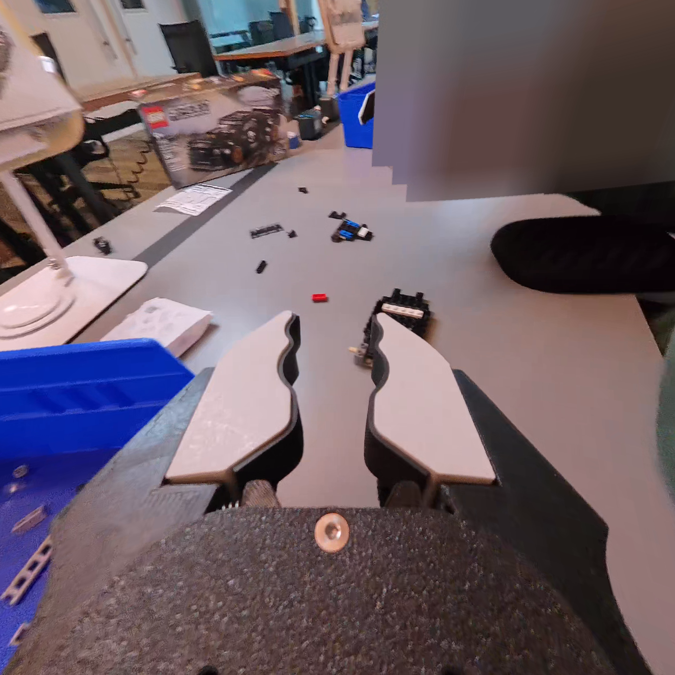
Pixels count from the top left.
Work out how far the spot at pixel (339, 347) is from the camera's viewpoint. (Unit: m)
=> 0.271 meters
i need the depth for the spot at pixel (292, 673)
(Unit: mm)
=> 36 millimeters
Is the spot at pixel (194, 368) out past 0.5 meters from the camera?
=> no
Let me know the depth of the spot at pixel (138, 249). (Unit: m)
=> 0.432 meters
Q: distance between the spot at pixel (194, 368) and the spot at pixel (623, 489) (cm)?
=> 33.4 centimeters
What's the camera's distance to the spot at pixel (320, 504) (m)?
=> 0.185 meters
